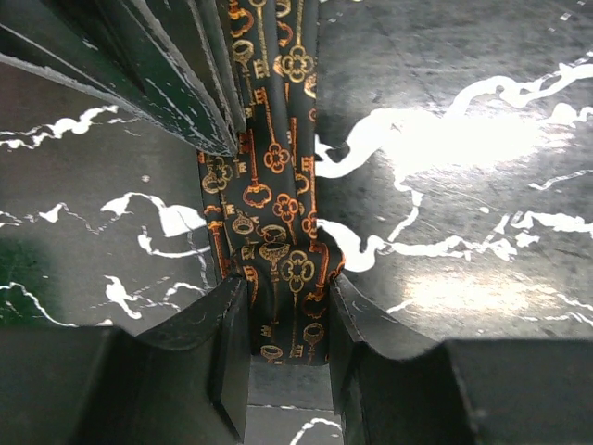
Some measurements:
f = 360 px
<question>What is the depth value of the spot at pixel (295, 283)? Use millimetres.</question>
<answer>130 millimetres.</answer>
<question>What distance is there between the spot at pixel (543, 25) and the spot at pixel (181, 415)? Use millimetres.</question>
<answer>161 millimetres.</answer>
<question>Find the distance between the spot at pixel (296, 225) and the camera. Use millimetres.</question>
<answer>145 millimetres.</answer>
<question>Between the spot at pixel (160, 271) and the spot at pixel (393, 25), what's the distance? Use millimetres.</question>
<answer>139 millimetres.</answer>
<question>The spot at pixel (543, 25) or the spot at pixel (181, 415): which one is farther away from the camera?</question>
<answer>The spot at pixel (543, 25).</answer>
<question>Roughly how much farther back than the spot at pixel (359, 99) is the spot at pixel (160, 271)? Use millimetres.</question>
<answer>24 millimetres.</answer>
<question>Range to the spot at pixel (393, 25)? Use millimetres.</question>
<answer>132 millimetres.</answer>
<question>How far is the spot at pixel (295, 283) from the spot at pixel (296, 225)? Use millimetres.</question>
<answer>25 millimetres.</answer>
